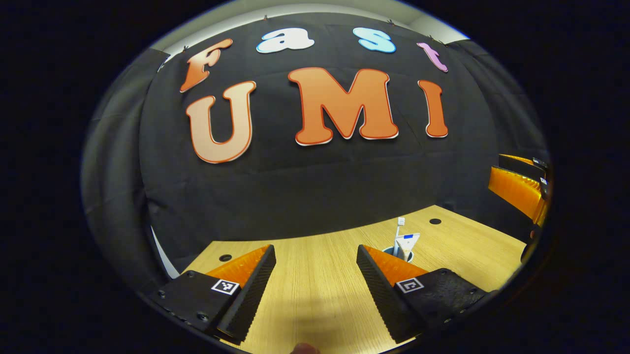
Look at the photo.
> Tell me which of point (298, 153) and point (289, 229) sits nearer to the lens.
point (298, 153)
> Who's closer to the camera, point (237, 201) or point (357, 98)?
point (357, 98)
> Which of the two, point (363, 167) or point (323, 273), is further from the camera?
point (363, 167)
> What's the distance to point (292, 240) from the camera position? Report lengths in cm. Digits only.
59.4
